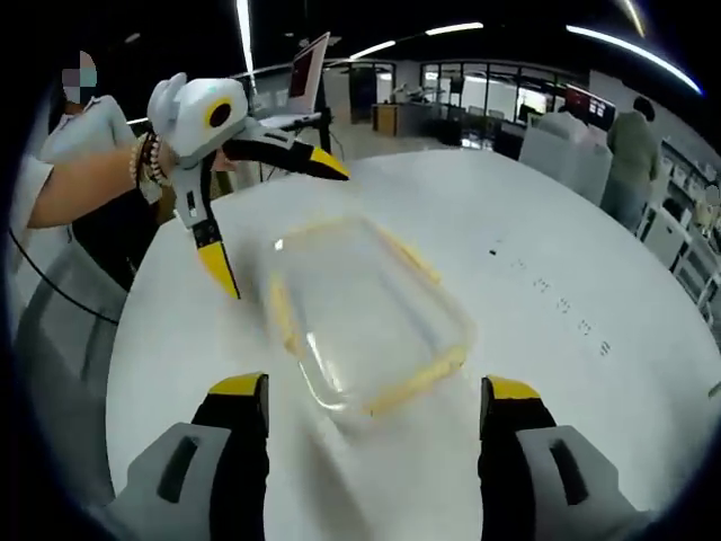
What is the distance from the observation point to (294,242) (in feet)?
1.116

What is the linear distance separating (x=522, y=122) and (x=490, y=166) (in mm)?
4386

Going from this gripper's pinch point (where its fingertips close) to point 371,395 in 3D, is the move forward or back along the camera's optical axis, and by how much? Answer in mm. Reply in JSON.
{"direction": "forward", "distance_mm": 52}

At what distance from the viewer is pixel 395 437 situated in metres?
0.152

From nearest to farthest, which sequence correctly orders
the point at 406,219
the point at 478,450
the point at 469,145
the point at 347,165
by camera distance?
the point at 478,450
the point at 406,219
the point at 347,165
the point at 469,145

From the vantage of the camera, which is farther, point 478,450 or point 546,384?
point 546,384

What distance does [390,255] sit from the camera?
1.021ft

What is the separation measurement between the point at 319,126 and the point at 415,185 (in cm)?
44.9

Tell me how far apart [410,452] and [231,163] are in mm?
324

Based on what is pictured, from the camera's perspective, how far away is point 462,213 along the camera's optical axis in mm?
395

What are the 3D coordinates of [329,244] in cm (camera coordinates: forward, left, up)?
(33.4, 5.7, 4.4)

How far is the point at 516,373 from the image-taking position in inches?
7.09

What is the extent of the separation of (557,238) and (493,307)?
0.843 ft

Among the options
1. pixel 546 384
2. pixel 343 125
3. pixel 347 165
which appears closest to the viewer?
pixel 546 384

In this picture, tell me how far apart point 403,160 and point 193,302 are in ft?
2.056

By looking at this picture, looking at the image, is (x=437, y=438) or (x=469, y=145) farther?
(x=469, y=145)

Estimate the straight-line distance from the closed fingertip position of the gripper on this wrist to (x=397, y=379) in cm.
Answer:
7.1

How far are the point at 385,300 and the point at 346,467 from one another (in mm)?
171

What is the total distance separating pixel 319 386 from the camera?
18.6 centimetres

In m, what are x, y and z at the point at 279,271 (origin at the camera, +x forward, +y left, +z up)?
(0.295, 0.117, 0.005)

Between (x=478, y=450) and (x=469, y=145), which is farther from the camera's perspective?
(x=469, y=145)

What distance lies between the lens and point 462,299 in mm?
252

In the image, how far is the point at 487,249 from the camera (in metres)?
0.317

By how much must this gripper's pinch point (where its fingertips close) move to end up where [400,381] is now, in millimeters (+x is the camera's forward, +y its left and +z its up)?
(60, -15, -35)

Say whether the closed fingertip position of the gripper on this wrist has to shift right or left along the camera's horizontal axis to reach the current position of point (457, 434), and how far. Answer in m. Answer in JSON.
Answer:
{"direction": "right", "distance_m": 0.058}

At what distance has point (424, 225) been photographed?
0.362 metres

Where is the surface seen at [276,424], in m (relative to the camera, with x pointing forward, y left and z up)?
(0.158, 0.077, -0.123)
